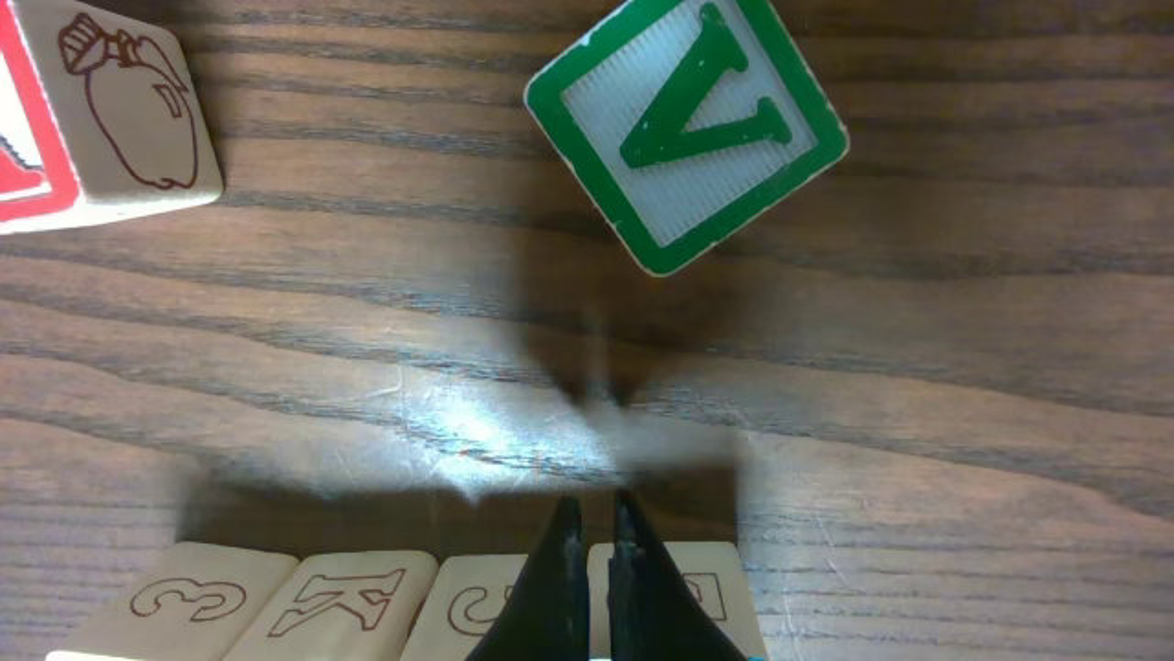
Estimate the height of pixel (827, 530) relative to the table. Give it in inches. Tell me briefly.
Relative to the table, the height of pixel (827, 530) is 0.0 inches.
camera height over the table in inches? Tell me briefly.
The camera is 4.2 inches above the table.
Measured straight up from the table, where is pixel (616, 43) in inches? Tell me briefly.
Relative to the table, the height of pixel (616, 43) is 1.2 inches.
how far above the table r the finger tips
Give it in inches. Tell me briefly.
The tool tip's height over the table is 0.9 inches.
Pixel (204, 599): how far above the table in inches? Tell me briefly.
Pixel (204, 599) is 0.6 inches above the table.
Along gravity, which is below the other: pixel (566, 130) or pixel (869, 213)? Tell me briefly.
The one that's lower is pixel (869, 213).
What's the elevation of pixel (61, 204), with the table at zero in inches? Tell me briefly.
Relative to the table, the height of pixel (61, 204) is 1.2 inches.
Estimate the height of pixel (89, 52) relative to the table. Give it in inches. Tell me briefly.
Relative to the table, the height of pixel (89, 52) is 0.8 inches.
